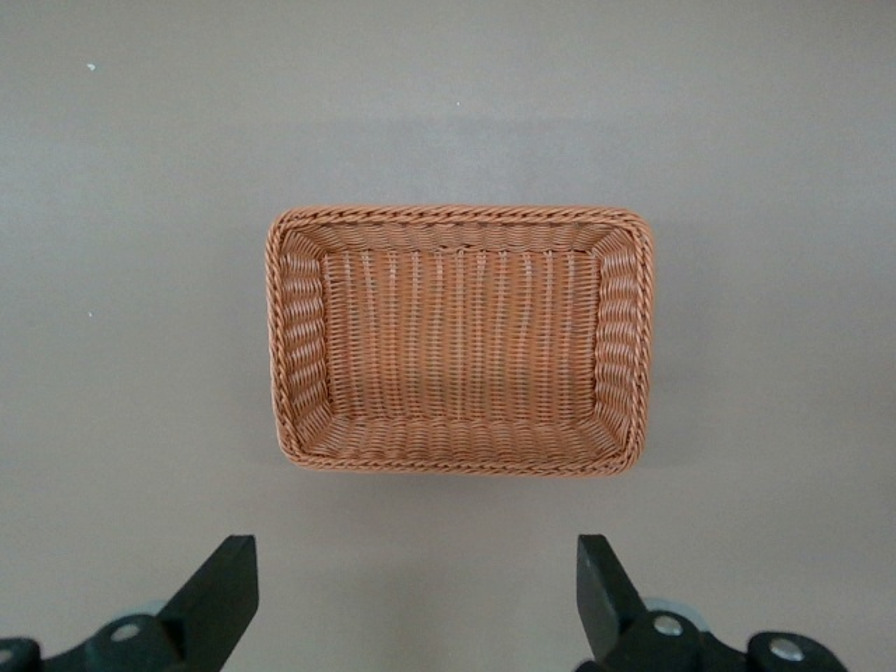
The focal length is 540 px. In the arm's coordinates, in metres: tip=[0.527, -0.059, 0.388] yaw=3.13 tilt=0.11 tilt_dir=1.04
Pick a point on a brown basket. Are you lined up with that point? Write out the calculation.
Brown basket: pixel (468, 339)
Going straight down, the gripper lands at: (463, 332)
Error right in the picture ≈ 0.004 m
Error up in the picture ≈ -0.007 m
Picture right, in the arm's axes = (cos(yaw), sin(yaw)) = (cos(3.13), sin(3.13)) = (-1.000, 0.012)
Picture up, in the arm's axes = (-sin(yaw), cos(yaw)) = (-0.012, -1.000)
Move = error right × picture right + error up × picture up = 0.004 × (-1.000, 0.012) + (-0.007) × (-0.012, -1.000) = (-0.004, 0.007) m
Target = tip + move = (0.527, -0.059) + (-0.004, 0.007) = (0.523, -0.052) m
Distance to move = √((-0.004)² + 0.007²) = 0.008 m
Lined up (within 0.02 m)? 0.008 < 0.02, so yes
